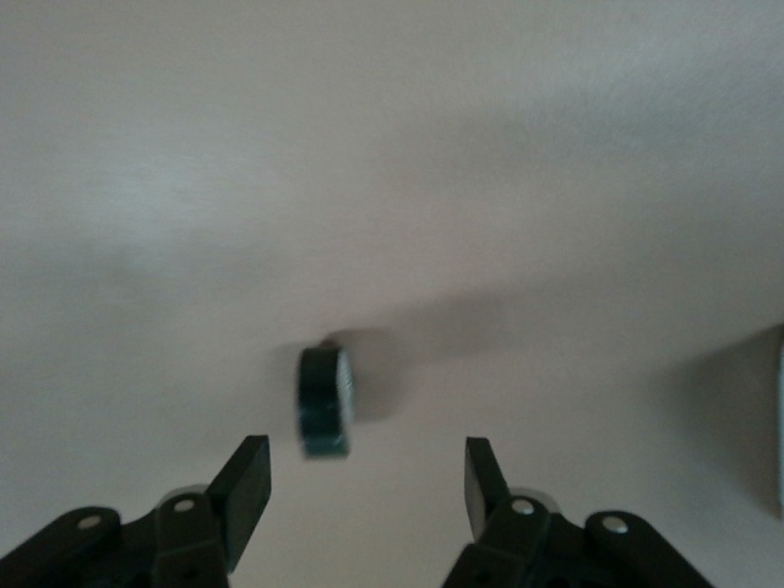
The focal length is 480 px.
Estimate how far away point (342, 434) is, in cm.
20.5
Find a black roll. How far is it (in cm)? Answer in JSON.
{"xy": [325, 402], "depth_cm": 20.0}
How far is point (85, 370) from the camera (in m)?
0.24
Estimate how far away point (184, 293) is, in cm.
23.3
